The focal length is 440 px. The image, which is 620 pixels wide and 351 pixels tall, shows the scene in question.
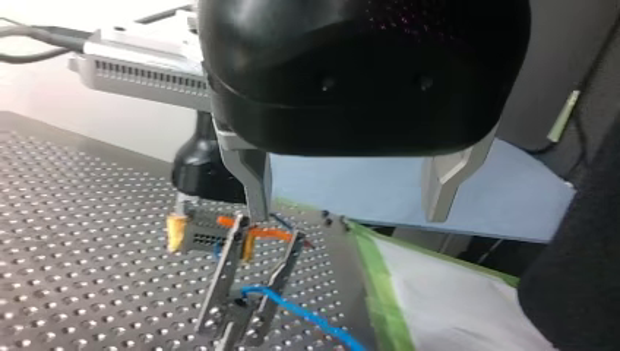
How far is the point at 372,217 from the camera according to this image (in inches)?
28.43

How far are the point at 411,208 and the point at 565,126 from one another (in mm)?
533

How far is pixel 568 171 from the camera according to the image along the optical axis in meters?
0.99

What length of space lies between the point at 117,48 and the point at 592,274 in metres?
0.65

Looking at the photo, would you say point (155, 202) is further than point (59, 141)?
No

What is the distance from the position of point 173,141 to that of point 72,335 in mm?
823

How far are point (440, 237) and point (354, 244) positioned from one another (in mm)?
677

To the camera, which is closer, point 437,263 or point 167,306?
point 167,306

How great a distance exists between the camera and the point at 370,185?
806 mm

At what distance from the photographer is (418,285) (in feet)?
1.90

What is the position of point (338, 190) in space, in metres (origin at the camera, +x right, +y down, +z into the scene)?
(0.041, 0.003, 0.777)

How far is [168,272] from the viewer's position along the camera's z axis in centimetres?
40.5

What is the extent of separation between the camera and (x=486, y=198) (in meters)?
0.84

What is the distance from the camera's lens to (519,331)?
0.59 meters

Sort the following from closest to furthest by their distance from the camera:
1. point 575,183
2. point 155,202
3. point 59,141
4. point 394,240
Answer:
1. point 155,202
2. point 59,141
3. point 394,240
4. point 575,183

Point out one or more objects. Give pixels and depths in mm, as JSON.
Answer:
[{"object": "green tape", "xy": [376, 293], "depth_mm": 516}, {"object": "clip", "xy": [221, 277], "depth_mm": 191}]

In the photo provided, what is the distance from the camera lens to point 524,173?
38.83 inches

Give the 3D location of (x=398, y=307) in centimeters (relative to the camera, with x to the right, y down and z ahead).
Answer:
(9.5, 13.5, 50.5)
